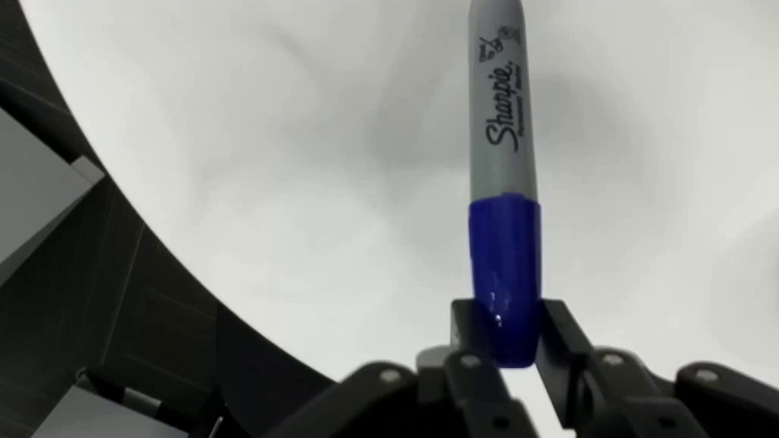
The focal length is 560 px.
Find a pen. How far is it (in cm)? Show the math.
Position in the image: (504, 164)
Opposite edges: (469, 184), (536, 183)
Size in the image = sqrt((536 - 469)^2 + (184 - 183)^2) = 67 px
Physical size ≈ 2.0 cm
Distance = focal length * physical size / size in the image = 560 * 2.0 / 67 = 16.7 cm
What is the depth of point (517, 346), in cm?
15.9
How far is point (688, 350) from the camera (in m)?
0.343
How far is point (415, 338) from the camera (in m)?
0.369
